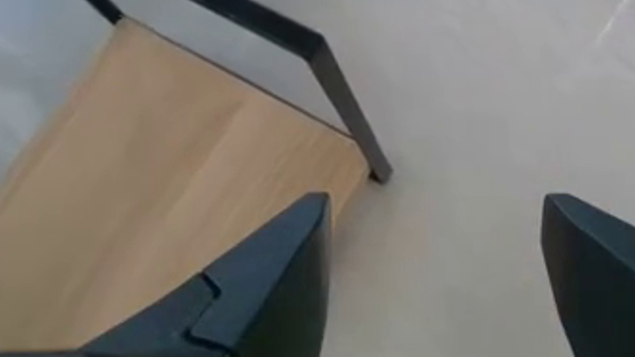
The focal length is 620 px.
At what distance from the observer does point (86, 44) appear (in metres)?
0.474

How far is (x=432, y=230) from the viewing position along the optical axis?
0.370 metres

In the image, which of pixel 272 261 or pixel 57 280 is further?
pixel 57 280

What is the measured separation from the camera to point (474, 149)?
376 millimetres

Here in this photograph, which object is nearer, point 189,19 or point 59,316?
point 59,316

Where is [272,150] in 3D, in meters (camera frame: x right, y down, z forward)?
(-0.024, -0.016, 0.351)

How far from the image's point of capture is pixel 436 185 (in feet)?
1.235

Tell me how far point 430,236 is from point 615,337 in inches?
11.46

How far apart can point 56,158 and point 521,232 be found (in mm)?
281

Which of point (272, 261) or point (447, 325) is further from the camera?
point (447, 325)

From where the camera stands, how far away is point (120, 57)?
1.316ft

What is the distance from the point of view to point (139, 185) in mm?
371

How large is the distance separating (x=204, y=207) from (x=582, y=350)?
0.281 meters

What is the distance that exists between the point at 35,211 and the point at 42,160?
0.104 ft

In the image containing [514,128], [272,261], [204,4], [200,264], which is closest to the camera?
[272,261]

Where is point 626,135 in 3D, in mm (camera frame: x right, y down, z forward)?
(186, -25, 354)

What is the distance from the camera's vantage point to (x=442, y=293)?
35.9 cm

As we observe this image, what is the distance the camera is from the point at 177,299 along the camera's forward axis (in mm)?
71

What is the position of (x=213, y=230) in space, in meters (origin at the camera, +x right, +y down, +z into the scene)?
(-0.054, 0.027, 0.348)

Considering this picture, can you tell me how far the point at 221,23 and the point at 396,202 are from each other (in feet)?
0.606

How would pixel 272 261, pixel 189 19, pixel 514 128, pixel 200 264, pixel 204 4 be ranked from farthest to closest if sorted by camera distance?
pixel 189 19, pixel 514 128, pixel 200 264, pixel 204 4, pixel 272 261

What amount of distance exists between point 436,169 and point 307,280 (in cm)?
30.4

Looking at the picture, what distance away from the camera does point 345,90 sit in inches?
10.09
